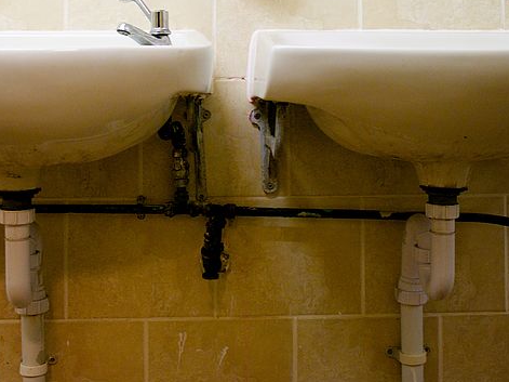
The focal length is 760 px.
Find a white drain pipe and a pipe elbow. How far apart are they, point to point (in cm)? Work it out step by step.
White drain pipe: pixel (423, 285), depth: about 107.9 cm
Pipe elbow: pixel (18, 266), depth: about 103.8 cm
Difference in the image plane: about 56.2 cm
Depth difference = 107.9 - 103.8 = 4.1 cm
Straight-line distance = sqrt(difference in the image plane^2 + depth difference^2) = sqrt(56.2^2 + 4.1^2) = 56.3 cm
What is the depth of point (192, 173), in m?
1.15
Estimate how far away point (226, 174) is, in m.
1.16
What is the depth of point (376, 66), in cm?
85.3
